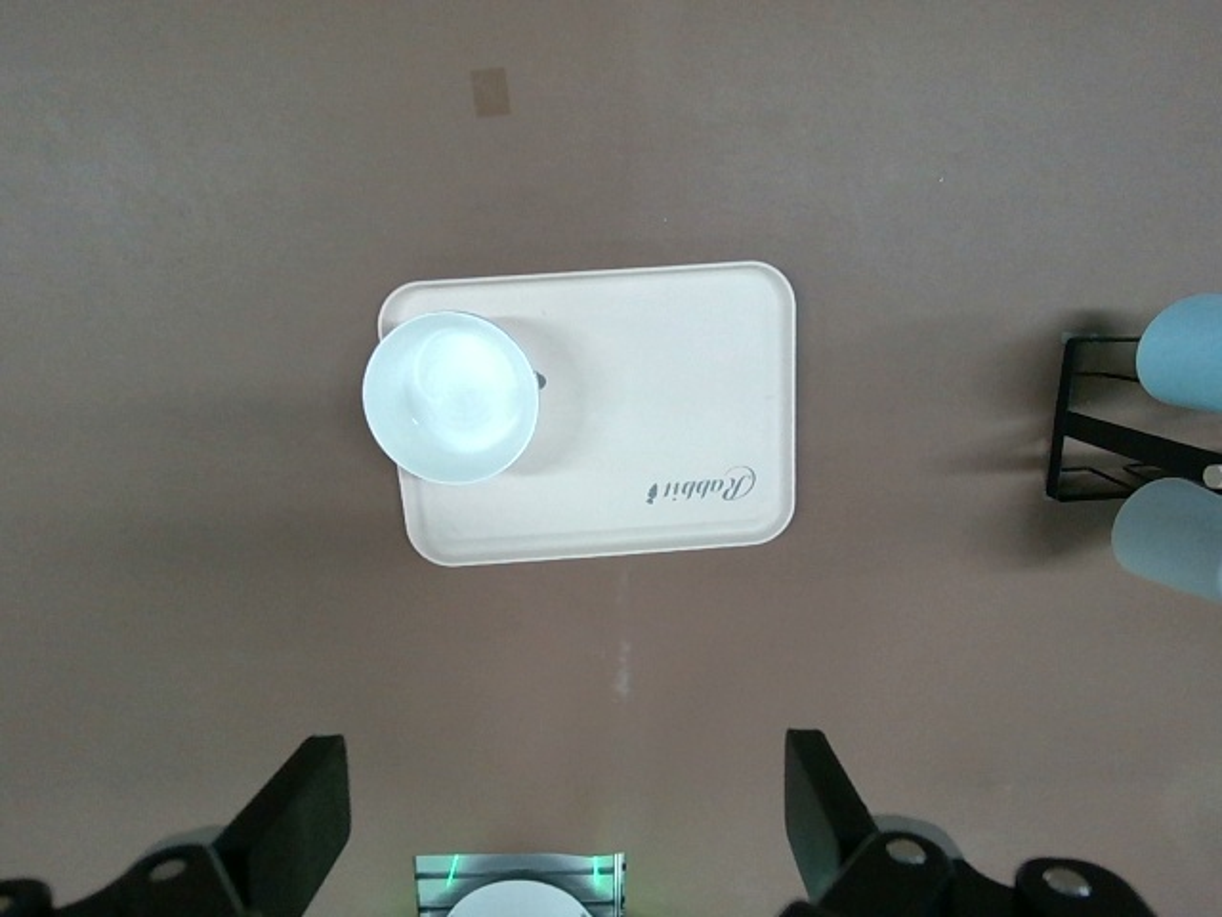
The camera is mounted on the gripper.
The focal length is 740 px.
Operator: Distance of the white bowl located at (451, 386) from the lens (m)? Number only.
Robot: 0.54
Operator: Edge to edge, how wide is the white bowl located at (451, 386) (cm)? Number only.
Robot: 12
